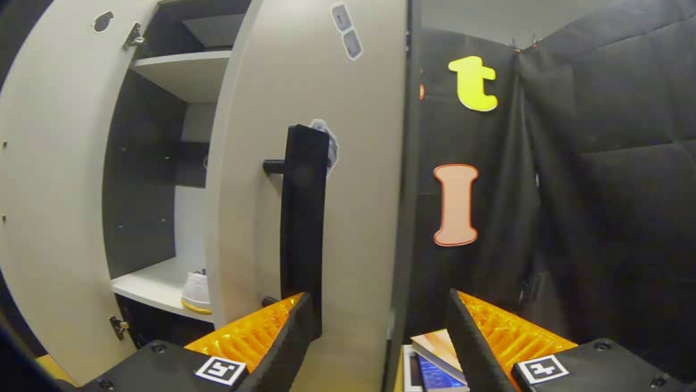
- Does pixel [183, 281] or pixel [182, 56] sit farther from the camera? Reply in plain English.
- Pixel [183, 281] lies farther out.
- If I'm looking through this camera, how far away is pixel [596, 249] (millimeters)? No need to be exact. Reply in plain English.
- 555 millimetres or so.
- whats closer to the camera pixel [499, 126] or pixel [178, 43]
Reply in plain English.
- Pixel [178, 43] is nearer the lens.
